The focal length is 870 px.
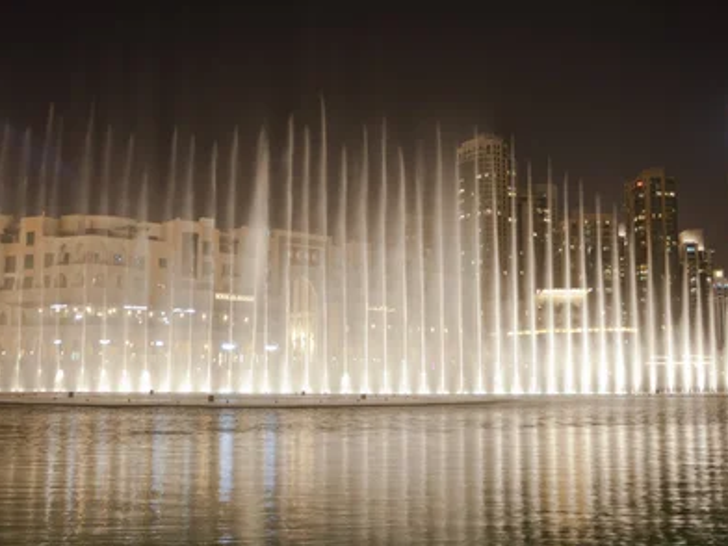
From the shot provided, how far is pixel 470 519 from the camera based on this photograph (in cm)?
1164

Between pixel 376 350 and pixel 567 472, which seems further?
pixel 376 350

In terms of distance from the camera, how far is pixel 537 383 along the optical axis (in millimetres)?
69278

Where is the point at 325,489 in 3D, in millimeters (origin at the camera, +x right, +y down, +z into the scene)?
(-621, 3542, 14313)

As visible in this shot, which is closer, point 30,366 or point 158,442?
point 158,442

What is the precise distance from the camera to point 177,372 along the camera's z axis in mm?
76981

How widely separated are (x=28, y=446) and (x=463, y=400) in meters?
25.9

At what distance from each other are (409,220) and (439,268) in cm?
450

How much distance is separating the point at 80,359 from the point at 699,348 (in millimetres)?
54907

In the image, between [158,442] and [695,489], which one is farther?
[158,442]

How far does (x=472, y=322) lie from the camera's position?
7043cm

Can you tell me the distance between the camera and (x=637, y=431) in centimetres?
2704

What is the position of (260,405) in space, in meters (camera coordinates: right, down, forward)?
(-4.62, 5.97, 39.30)

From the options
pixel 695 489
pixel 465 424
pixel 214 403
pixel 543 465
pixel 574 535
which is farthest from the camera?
pixel 214 403

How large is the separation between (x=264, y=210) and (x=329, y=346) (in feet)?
60.5

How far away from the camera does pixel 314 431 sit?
26234 mm

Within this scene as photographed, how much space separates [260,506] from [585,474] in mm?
6732

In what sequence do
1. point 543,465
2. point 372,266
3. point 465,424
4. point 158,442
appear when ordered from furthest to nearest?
point 372,266, point 465,424, point 158,442, point 543,465

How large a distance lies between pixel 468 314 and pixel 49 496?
61.8 meters

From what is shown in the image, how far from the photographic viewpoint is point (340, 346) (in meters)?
71.1

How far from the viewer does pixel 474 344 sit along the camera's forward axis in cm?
6969

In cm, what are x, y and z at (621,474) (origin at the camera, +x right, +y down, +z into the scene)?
(484, 379, 1638)

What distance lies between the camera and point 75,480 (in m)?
15.6
